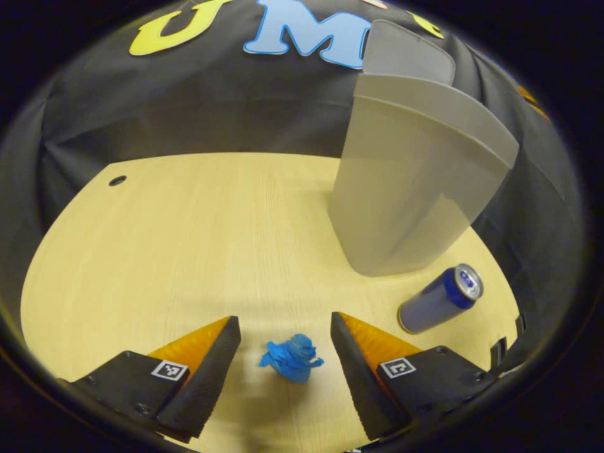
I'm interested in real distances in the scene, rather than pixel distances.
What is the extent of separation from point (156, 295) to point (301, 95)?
2.029ft

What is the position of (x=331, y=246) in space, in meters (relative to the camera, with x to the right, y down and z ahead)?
(0.049, 0.038, 0.326)

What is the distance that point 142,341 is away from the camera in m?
0.14

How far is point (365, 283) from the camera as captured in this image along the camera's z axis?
28.1cm

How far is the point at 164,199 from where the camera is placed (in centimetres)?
33.8

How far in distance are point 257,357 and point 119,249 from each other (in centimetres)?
28.9

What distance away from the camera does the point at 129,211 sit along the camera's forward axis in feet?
0.96

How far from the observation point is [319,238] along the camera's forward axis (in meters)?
0.34

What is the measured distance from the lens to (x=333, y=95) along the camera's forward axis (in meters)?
0.46

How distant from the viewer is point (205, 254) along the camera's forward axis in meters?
0.27

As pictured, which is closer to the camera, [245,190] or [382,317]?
[382,317]

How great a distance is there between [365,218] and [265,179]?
0.889 ft

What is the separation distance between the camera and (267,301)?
0.23m

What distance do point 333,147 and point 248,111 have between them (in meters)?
0.30

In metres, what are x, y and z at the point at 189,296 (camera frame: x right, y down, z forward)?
(-0.142, 0.103, 0.214)

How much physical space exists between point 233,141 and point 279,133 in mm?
141

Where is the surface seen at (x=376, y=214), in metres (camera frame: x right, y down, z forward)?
(0.089, -0.016, 0.227)

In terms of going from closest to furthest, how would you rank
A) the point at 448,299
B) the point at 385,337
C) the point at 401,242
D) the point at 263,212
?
the point at 385,337
the point at 448,299
the point at 401,242
the point at 263,212

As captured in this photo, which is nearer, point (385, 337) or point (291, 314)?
point (385, 337)

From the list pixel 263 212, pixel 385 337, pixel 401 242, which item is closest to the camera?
pixel 385 337

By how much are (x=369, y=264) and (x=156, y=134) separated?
667 mm

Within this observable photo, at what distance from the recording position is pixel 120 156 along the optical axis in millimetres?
430

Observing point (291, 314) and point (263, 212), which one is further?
point (263, 212)
